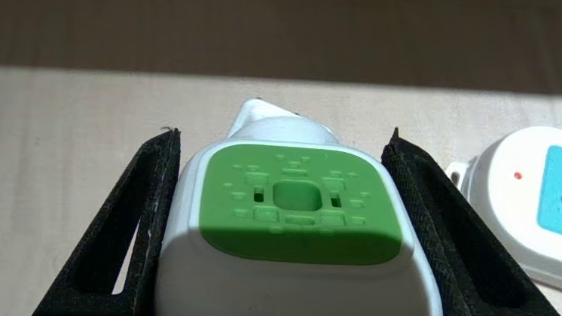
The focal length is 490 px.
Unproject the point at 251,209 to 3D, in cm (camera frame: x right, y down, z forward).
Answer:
(-0.5, 0.8, 7.3)

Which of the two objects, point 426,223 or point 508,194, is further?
point 508,194

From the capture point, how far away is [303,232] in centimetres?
7.0

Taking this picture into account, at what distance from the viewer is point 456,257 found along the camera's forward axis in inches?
3.18

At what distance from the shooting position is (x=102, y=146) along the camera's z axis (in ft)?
0.688

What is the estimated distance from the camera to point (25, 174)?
20.2 cm

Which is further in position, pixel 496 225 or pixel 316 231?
pixel 496 225

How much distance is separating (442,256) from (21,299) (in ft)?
0.553

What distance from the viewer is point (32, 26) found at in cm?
23.1

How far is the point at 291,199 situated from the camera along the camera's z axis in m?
0.081

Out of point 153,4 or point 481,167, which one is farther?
point 153,4

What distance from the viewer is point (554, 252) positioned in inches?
6.80

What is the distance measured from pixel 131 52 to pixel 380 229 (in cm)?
18.7

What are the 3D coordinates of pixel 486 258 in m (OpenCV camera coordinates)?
(0.033, 0.017, 0.083)

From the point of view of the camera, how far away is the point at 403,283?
0.070 metres

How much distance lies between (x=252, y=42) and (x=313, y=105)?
0.143 feet

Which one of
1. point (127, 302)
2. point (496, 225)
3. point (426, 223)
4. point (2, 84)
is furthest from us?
point (2, 84)

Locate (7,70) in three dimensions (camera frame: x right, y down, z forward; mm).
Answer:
(-128, -41, 221)

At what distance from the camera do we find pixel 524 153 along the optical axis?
0.611 feet

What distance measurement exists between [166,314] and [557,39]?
243mm

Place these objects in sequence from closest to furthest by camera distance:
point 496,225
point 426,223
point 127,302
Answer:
point 127,302
point 426,223
point 496,225

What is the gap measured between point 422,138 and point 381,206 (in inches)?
5.85

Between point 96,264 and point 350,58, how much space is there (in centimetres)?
18.1
